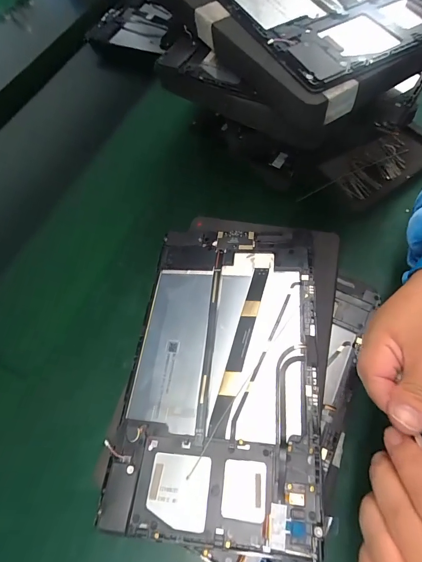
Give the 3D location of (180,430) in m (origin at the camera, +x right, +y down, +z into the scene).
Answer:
(-0.021, 0.110, 0.260)

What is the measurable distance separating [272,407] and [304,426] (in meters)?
0.025

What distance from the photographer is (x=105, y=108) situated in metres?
0.576

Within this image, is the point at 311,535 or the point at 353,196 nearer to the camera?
the point at 311,535

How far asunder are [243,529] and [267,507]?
0.020 m

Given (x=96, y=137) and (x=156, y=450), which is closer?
(x=156, y=450)

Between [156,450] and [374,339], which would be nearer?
[374,339]

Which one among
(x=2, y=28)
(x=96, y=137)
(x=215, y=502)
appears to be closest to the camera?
(x=215, y=502)

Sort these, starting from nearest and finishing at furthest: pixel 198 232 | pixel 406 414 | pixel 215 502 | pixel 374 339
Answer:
pixel 406 414, pixel 374 339, pixel 215 502, pixel 198 232

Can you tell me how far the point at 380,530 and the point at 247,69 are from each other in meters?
0.290

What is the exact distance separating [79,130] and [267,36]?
1.549 feet

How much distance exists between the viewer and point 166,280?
32.2 centimetres

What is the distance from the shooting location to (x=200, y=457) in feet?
0.817

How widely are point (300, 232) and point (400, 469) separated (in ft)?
0.660

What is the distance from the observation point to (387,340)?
0.208 m

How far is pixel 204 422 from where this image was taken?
0.256 m

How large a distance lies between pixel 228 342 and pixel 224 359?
0.014m

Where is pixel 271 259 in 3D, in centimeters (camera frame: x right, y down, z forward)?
(5.9, -2.2, 30.6)

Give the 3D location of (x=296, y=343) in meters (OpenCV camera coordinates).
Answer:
(0.071, 0.049, 0.268)

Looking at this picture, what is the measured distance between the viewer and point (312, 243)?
305mm

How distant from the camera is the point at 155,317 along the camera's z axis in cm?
30.6

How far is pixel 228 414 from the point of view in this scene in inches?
10.13

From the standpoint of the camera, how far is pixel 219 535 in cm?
22.8
